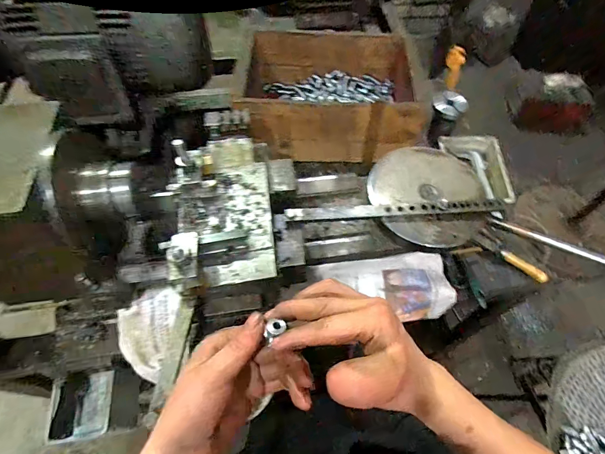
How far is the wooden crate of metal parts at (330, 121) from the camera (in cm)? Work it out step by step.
Endpoints: (233, 94), (428, 99)
True size ≈ 41.7 cm
Size in pixels = √((428 - 233)² + (99 - 94)²) = 195 px
Focal length ≈ 350 px
Depth = focal length × true size / size in pixels = 350 × 41.7 / 195 = 74.8 cm
